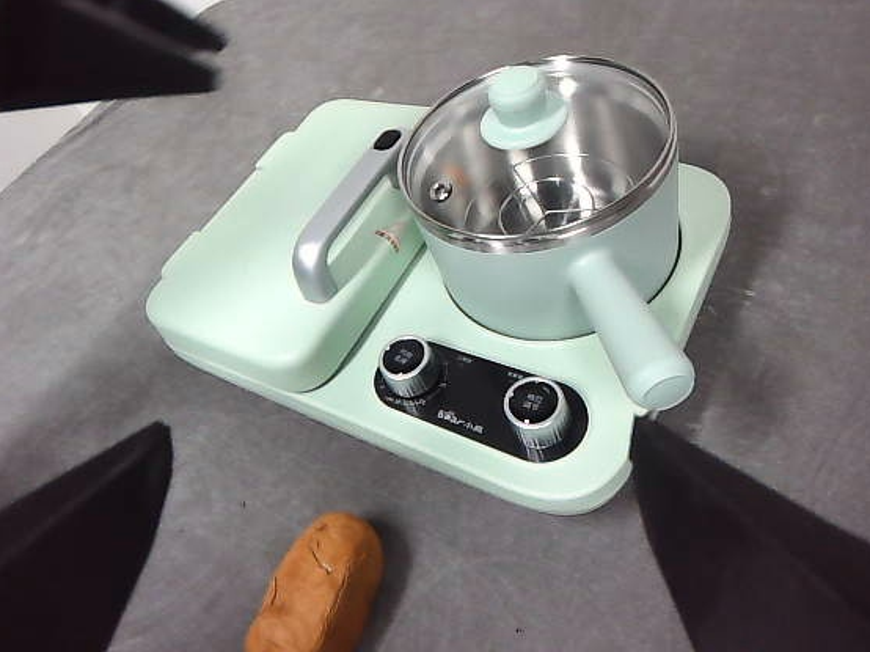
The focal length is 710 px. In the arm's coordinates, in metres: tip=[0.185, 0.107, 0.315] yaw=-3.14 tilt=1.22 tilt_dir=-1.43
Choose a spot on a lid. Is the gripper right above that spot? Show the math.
Lid: at (539, 153)
Spot straight below the gripper: below the picture
Offset right in the picture ≈ 0.032 m
Offset up in the picture ≈ 0.279 m
Picture right, in the arm's axes = (cos(yaw), sin(yaw)) = (cos(-3.14), sin(-3.14)) = (-1.000, -0.002)
Picture up, in the arm's axes = (-sin(yaw), cos(yaw)) = (0.002, -1.000)
Move = offset right · picture right + offset up · picture up = 0.032 · (-1.000, -0.002) + 0.279 · (0.002, -1.000) = (-0.031, -0.279) m
Target = tip + move = (0.185, 0.107) + (-0.031, -0.279) = (0.154, -0.172) m
Distance to move = √((-0.031)² + (-0.279)²) = 0.281 m
Lined up (within 0.02 m)? 0.281 ≥ 0.02, so no
